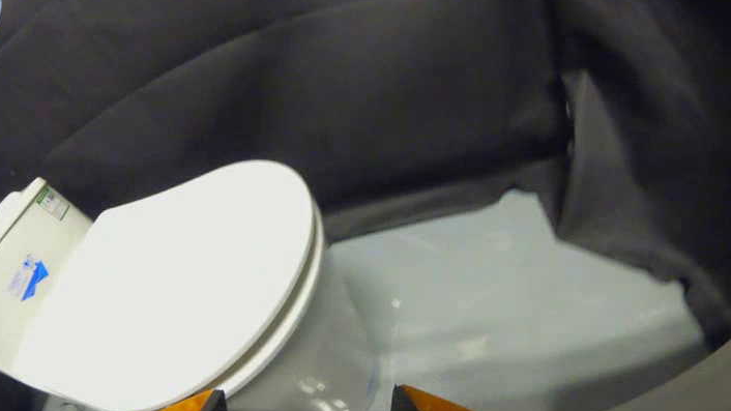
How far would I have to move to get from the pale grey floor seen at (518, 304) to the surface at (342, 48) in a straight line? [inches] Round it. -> 23 inches
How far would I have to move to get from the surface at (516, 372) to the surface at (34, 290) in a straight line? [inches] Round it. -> 32 inches
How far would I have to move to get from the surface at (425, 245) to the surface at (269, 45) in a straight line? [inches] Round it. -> 21 inches
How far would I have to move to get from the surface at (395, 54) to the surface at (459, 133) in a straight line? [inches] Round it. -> 9 inches
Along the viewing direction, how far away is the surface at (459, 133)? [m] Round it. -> 0.67 meters
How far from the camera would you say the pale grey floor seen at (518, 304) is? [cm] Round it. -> 54 centimeters
